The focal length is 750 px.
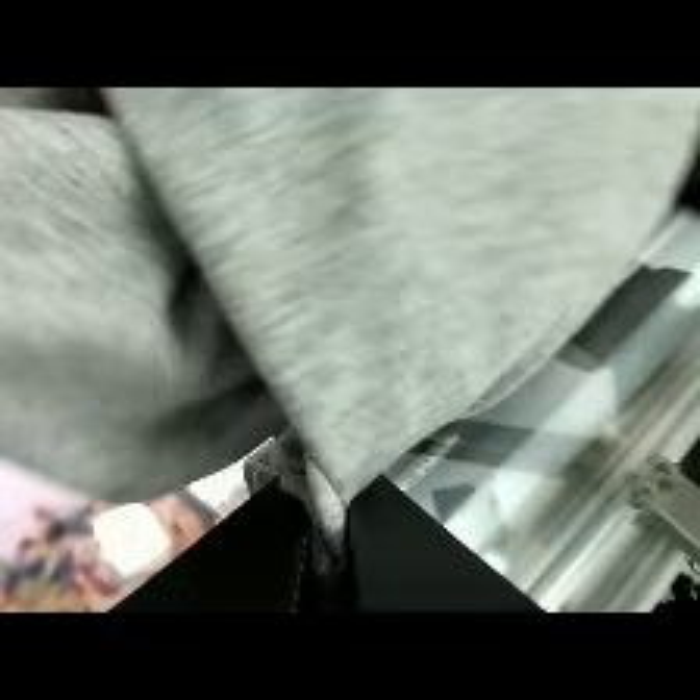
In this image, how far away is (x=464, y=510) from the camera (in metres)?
0.356

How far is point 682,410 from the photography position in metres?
0.480

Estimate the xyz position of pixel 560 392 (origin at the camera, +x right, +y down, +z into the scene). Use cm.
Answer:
(12.0, 1.6, 38.5)

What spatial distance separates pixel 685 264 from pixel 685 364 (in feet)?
0.268

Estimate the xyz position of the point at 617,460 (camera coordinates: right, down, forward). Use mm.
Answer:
(177, 60, 456)

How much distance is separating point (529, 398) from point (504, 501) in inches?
2.10

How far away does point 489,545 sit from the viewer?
383 millimetres

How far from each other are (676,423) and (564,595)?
0.138 metres

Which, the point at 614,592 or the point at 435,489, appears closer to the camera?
the point at 435,489

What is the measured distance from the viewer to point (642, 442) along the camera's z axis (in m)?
0.464

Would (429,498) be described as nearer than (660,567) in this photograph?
Yes

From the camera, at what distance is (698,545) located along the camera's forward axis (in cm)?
41.3

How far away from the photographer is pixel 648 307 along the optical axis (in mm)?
415

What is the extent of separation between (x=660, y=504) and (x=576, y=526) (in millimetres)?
49

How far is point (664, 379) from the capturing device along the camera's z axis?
18.45 inches

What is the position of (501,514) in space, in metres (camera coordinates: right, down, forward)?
(0.088, 0.077, 0.379)

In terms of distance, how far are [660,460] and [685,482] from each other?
0.062 ft

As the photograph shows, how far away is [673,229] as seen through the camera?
414 mm

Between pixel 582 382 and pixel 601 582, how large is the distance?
7.50 inches

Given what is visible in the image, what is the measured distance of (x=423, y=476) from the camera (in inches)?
13.60

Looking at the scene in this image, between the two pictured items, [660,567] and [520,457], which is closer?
[520,457]
